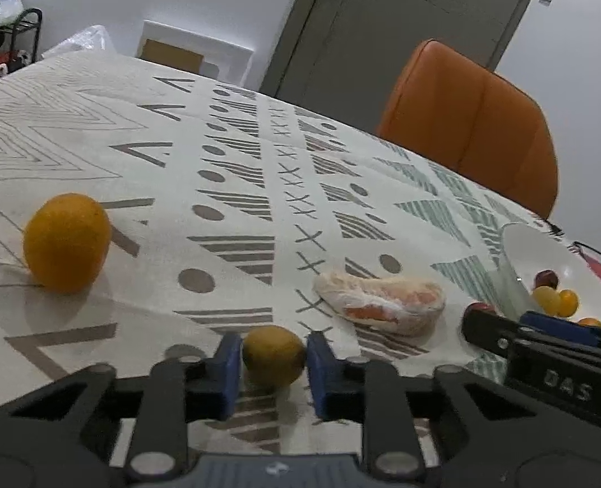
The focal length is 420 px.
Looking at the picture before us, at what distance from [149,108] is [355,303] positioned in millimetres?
244

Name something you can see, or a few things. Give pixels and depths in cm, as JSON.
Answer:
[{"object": "small yellow-brown fruit", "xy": [274, 354], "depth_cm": 14.5}, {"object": "orange", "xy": [67, 243], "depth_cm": 14.2}, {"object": "wrapped pomelo wedge", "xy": [381, 298], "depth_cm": 22.2}]

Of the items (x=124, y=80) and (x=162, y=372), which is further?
(x=124, y=80)

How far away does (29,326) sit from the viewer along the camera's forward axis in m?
0.138

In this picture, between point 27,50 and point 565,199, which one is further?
point 27,50

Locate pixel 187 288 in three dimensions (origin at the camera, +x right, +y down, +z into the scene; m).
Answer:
(-0.054, 0.021, 0.195)

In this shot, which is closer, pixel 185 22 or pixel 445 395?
pixel 445 395

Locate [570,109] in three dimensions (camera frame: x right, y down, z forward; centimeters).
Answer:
(91.1, -44.5, 113.2)

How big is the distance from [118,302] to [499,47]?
186.6cm

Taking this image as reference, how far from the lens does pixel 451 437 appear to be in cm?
7.5

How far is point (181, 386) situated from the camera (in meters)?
0.085

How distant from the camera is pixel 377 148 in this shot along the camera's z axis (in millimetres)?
460

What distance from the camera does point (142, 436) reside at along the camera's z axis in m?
0.065

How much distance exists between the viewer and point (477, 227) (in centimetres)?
39.9

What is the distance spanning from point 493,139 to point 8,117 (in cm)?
83.8

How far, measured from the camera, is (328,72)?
1584 millimetres

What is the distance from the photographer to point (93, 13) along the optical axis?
135.0 cm

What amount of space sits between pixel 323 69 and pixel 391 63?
28.3cm
